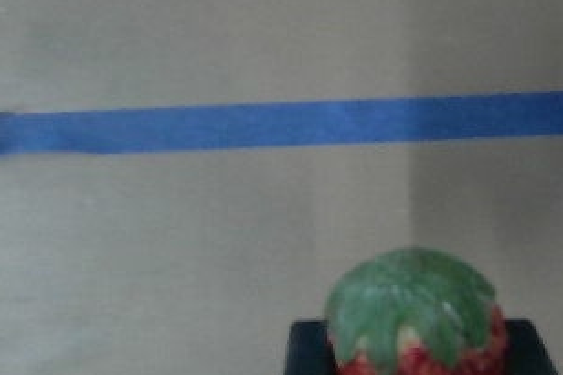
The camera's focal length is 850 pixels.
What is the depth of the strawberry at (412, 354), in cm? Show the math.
True size ≈ 2.8 cm
Edge pixels: (334, 362), (505, 346)
Size in pixels = √((505 − 334)² + (362 − 346)²) = 172 px
Depth = focal length × true size ÷ size in pixels = 850 × 2.8 ÷ 172 = 13.8 cm
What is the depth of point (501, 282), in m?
0.19
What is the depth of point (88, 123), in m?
0.18
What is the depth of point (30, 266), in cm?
19.0
